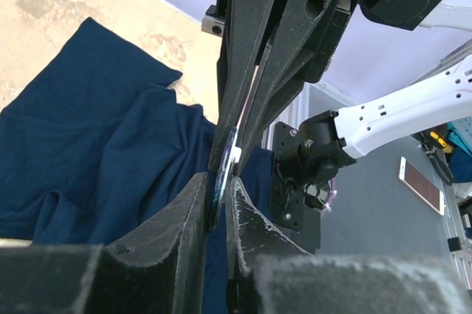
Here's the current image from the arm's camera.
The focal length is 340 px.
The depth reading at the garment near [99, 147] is 44.7 cm.
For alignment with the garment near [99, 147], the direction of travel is left.
